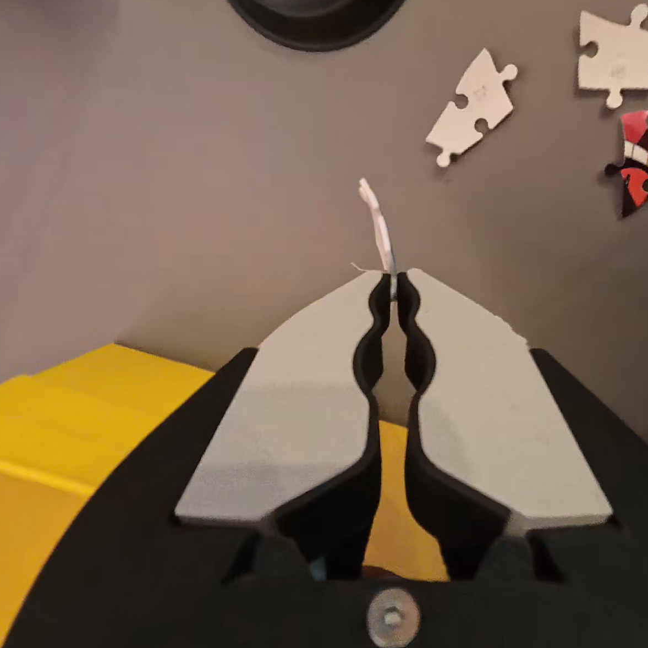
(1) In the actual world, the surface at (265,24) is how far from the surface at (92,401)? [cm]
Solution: 17.7 centimeters
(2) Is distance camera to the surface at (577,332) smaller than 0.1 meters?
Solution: No
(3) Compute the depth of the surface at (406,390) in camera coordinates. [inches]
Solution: 9.2 inches
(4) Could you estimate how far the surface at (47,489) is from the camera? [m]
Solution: 0.277 meters
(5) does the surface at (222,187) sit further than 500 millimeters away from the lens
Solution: No
